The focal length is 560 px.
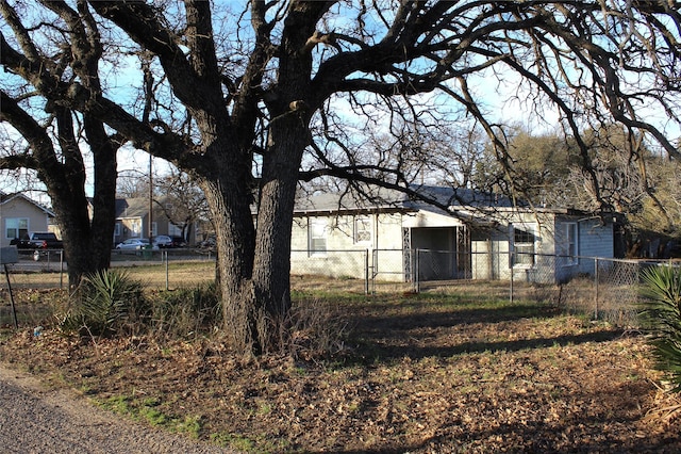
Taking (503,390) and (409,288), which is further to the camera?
(409,288)

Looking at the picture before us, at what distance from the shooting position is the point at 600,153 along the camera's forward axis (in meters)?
19.0

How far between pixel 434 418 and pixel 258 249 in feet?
11.4

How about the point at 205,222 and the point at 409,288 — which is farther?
the point at 205,222

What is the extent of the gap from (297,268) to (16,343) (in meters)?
15.7

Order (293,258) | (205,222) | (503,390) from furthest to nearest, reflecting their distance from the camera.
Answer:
(205,222) → (293,258) → (503,390)

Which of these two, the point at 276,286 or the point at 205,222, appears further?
the point at 205,222

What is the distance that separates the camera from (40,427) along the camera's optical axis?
529 cm

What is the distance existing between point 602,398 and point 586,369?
1.33 meters

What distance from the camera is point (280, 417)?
5.54 metres

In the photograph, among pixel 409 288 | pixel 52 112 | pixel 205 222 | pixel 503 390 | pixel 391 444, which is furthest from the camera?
pixel 205 222

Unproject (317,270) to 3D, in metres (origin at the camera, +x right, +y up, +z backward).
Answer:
(-0.96, -1.80, -23.38)

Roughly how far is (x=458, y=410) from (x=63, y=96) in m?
6.43

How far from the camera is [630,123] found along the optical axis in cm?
801

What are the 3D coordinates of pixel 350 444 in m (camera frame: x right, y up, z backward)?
(0.09, -1.90, -4.89)

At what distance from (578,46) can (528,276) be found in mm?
12749

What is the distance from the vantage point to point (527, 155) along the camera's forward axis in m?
32.4

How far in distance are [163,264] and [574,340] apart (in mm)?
27205

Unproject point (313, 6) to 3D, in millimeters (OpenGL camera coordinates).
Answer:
(-374, 3032, -7711)

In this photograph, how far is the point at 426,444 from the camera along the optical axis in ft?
15.9

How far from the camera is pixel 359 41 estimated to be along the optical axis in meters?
9.19

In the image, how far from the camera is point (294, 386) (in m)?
6.44

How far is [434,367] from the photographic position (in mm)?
7586
